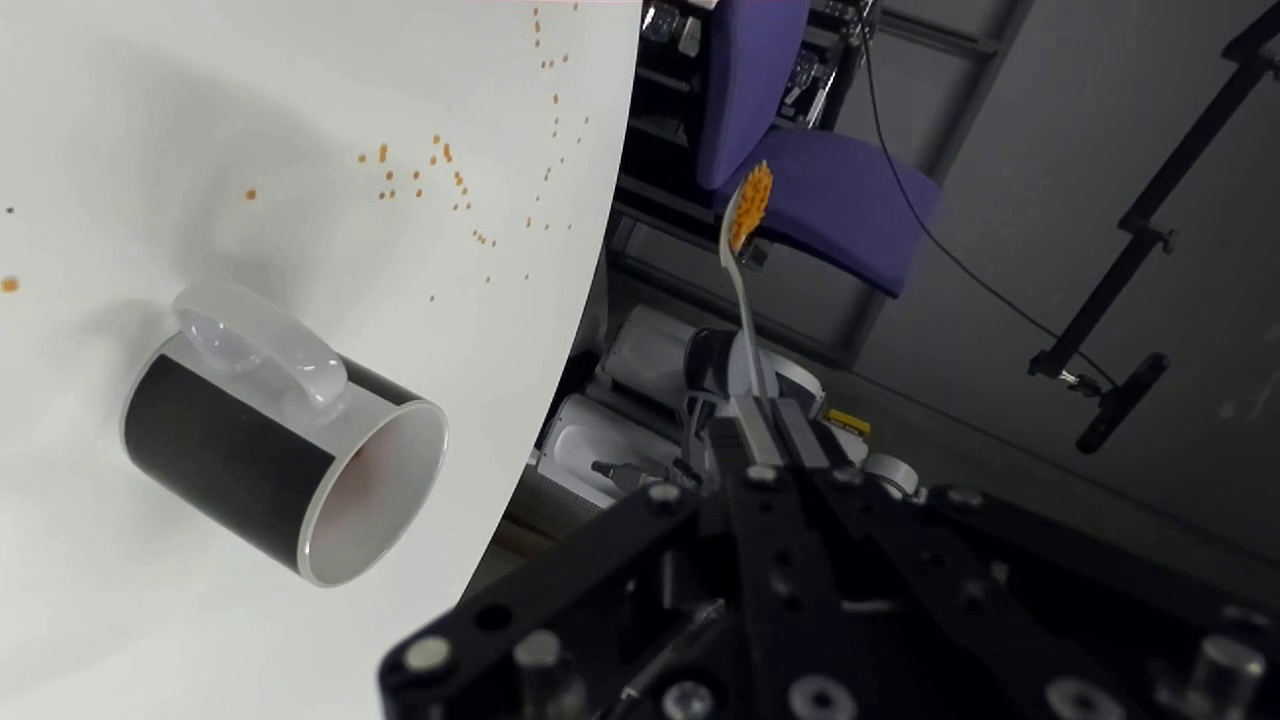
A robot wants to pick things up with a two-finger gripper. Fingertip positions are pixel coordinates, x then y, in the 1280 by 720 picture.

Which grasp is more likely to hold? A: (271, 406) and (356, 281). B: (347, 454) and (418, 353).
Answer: B

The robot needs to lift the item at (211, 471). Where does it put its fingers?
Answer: [[218, 551], [354, 352]]

